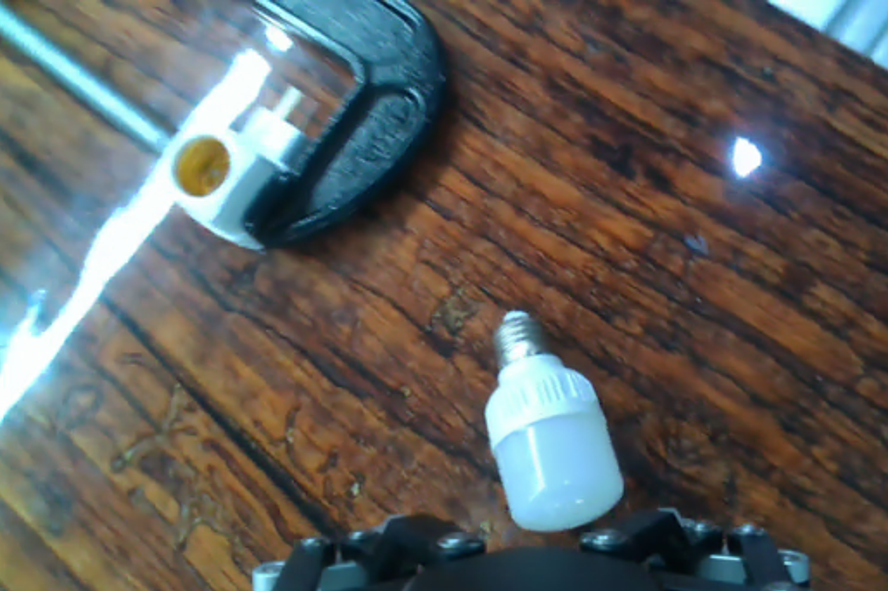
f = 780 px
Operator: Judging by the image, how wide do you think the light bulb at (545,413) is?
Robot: 4.6 cm
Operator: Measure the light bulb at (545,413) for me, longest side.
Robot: 9.6 cm
